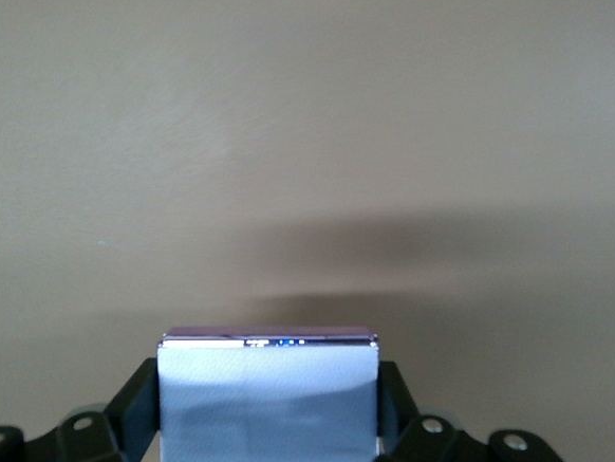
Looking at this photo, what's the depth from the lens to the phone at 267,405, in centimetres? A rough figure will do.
Roughly 14cm.
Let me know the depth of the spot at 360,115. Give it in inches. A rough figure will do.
Around 9in.
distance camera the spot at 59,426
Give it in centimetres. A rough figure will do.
Estimated at 11cm.
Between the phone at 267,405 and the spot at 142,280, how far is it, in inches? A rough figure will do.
Roughly 5in.
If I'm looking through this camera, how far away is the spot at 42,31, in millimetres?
Estimated at 218mm.
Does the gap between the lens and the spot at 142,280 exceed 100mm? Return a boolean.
true
